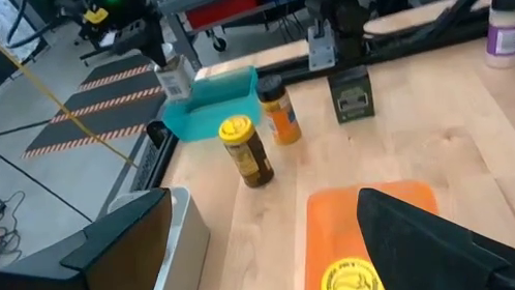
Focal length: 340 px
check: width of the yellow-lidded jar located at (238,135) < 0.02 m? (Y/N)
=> N
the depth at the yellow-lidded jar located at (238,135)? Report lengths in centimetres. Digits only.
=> 45.2
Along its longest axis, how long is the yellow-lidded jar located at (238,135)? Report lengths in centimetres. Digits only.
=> 11.6
